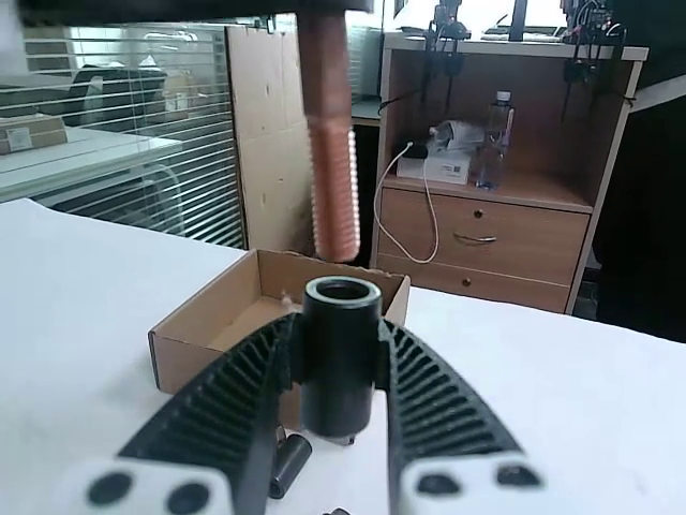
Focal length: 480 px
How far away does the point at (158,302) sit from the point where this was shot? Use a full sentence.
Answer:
The point at (158,302) is at a depth of 46.8 cm.
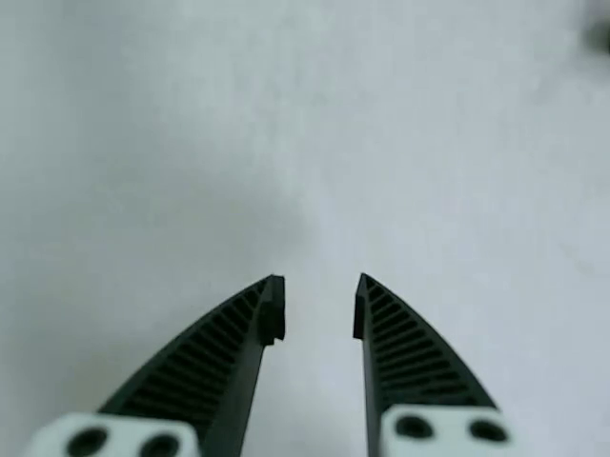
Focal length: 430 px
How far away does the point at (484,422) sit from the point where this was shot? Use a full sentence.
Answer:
The point at (484,422) is at a depth of 7.2 cm.
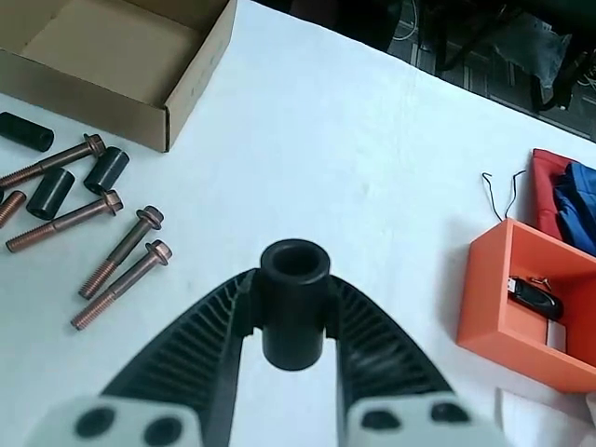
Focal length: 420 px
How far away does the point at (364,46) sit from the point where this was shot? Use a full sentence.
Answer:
The point at (364,46) is at a depth of 47.6 cm.
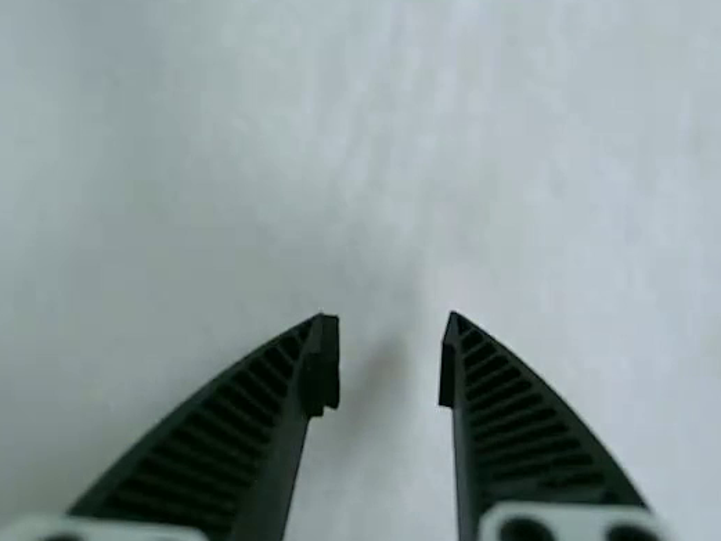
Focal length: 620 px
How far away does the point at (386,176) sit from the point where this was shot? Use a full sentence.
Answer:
The point at (386,176) is at a depth of 14.8 cm.
